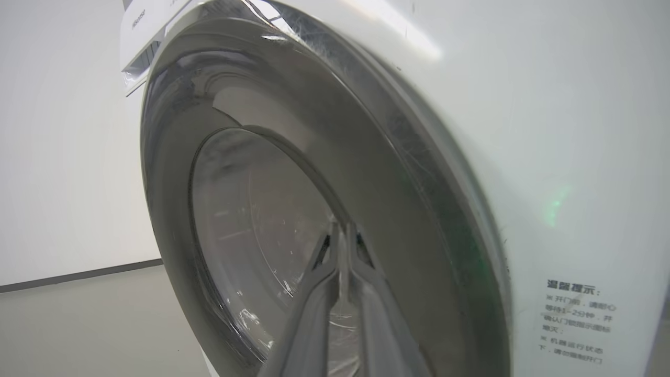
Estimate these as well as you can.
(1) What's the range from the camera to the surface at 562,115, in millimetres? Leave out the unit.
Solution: 114
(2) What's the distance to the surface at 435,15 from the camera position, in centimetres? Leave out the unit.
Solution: 13.3
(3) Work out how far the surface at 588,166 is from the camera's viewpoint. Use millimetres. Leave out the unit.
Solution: 112
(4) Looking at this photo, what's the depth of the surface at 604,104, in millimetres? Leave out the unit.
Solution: 103
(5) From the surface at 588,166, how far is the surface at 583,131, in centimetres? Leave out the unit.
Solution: 1.6
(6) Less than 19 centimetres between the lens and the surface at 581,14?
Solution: yes
